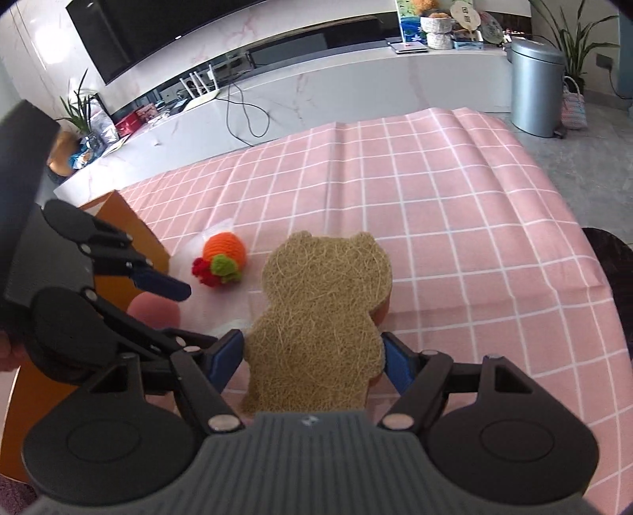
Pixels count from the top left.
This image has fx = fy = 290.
What's the length of the vector from the surface at (348, 248) to the surface at (163, 66)?
Answer: around 182.0 cm
What's the length of the vector from the surface at (62, 344) to the surface at (308, 49)?
Answer: around 159.5 cm
What's the length of the vector from the surface at (330, 71) to the surface at (454, 385)?
Answer: around 132.9 cm
the depth at the surface at (535, 178)?
Answer: around 25.1 cm
